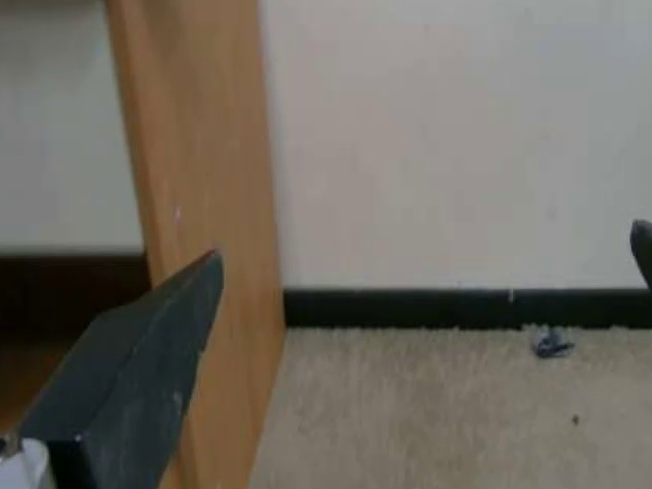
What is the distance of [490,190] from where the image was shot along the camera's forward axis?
0.747m

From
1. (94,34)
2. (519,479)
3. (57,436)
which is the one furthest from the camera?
(519,479)

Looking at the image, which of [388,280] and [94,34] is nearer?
[94,34]

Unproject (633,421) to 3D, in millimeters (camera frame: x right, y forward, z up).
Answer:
(407, 628, -177)

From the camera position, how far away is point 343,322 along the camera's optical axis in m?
0.831

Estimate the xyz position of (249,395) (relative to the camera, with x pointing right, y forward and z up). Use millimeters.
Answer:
(-89, 633, -135)

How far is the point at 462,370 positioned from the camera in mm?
720

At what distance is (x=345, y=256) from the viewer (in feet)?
2.664

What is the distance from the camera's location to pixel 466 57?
0.681m

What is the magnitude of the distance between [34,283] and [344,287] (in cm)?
46.0

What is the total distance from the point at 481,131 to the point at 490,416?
11.97 inches

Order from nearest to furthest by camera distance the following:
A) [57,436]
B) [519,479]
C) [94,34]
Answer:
[57,436]
[94,34]
[519,479]

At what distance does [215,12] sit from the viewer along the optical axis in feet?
1.743

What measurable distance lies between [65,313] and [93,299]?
0.037 meters

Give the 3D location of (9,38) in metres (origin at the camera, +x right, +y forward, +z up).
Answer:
(-0.215, 0.366, 0.107)

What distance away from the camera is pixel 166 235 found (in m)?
0.434

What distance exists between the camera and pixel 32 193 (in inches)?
16.18

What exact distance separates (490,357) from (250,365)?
35.0 centimetres

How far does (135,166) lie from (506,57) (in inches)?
20.01

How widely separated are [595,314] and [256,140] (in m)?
0.578

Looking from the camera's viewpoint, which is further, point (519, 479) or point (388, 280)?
point (388, 280)

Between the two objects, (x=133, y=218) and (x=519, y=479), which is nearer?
(x=133, y=218)

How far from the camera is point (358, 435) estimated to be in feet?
2.130
